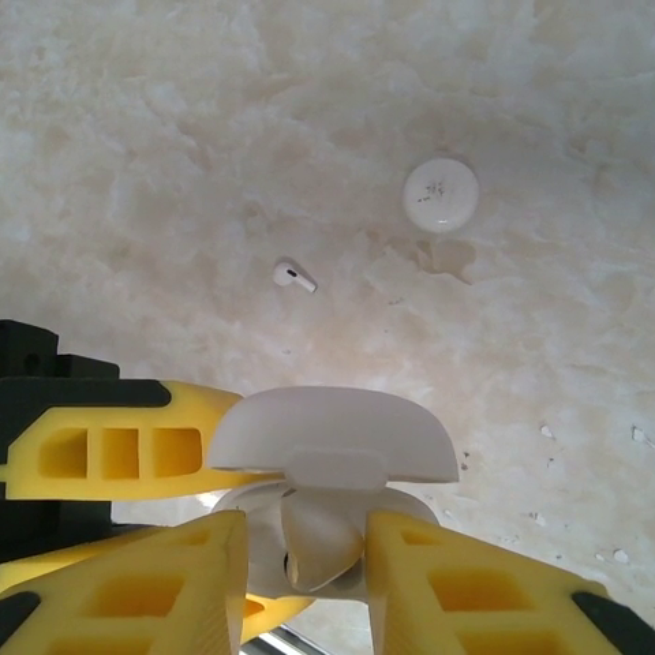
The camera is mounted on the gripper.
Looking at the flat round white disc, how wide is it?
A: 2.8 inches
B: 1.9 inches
B: 1.9 inches
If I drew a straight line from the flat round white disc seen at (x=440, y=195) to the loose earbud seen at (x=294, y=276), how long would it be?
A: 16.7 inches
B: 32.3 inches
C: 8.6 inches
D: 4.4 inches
D: 4.4 inches
